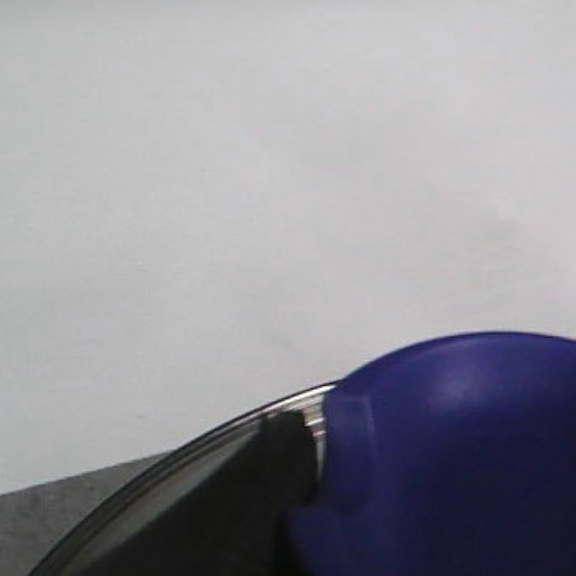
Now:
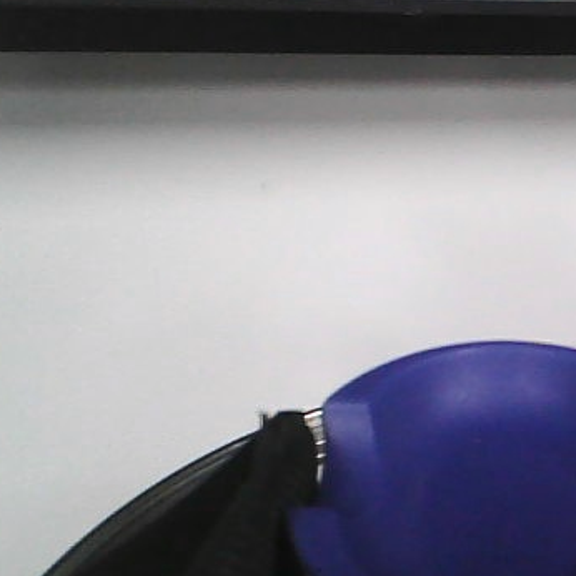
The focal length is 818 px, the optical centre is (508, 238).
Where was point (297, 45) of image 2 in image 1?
out of view
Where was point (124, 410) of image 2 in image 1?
out of view
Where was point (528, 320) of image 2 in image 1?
[259, 182]
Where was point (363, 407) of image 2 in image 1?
moved
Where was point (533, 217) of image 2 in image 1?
[243, 51]
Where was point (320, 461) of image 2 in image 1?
on the gripper
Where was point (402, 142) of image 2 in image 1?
out of view
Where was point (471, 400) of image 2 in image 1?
moved
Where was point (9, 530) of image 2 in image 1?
out of view
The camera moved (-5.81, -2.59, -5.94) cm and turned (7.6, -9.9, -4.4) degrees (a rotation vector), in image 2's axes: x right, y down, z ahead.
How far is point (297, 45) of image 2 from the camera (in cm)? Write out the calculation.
Match in image 1: out of view, so can't triangulate
Depth by eye ≈ 30.8 cm
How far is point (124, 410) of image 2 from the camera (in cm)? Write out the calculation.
Match in image 1: out of view, so can't triangulate
Depth by eye ≈ 40.7 cm
